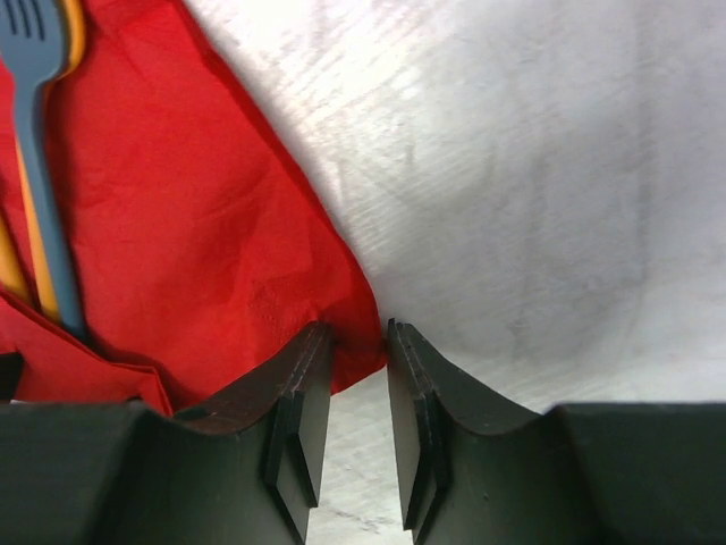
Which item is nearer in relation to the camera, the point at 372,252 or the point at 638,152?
the point at 638,152

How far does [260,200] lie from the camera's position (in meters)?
0.14

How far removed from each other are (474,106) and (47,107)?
0.13 metres

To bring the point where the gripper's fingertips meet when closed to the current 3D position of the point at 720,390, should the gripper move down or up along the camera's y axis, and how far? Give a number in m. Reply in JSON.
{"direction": "down", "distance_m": 0.018}

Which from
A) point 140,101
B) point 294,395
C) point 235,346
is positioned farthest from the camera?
point 235,346

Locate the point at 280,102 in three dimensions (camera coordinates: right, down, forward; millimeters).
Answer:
(-23, -48, 127)

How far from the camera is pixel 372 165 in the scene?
0.424 ft

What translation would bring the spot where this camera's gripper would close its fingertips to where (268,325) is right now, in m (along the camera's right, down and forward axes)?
(-0.029, 0.000, 0.006)

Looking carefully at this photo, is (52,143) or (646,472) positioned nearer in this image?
(646,472)

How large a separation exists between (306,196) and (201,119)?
3.8 centimetres

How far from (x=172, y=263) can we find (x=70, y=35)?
2.82 inches

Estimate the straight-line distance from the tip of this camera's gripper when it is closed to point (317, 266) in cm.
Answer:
2.4

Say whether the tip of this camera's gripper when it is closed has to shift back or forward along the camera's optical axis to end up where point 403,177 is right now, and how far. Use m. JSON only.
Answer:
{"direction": "back", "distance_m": 0.020}

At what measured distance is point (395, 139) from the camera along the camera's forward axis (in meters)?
0.12

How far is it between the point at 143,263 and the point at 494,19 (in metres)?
0.13

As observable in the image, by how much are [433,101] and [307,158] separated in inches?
1.55

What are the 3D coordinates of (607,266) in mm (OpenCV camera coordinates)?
(71, -1, 128)

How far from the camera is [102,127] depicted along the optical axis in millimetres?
138

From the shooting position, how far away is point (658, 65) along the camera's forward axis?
0.11 meters

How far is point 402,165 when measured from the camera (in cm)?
12.8

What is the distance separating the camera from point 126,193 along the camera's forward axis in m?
0.14

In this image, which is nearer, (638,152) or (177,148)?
(638,152)

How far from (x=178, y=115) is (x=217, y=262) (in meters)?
0.05

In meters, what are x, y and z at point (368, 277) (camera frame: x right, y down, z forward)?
(0.002, 0.002, 0.144)

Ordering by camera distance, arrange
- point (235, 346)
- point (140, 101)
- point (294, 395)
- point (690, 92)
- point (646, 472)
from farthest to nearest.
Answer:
point (235, 346) > point (140, 101) > point (690, 92) > point (294, 395) > point (646, 472)

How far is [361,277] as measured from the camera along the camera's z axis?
14.3cm

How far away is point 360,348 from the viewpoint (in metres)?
0.15
